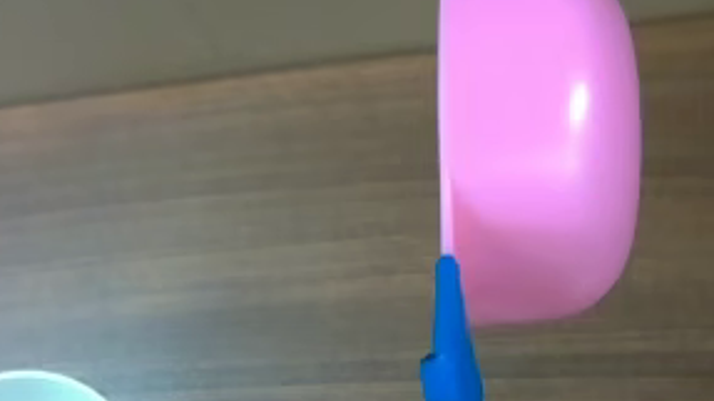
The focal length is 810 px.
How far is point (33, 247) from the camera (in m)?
0.551
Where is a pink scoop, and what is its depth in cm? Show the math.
Position in the image: (538, 88)
Opposite edges: (441, 135), (638, 135)
Size in pixels = 638 − 441 = 197 px
Real size ≈ 3.3 cm
Depth = focal length × real size / size in pixels = 810 × 3.3 / 197 = 13.6 cm
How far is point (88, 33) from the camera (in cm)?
54.2
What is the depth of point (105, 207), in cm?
55.5
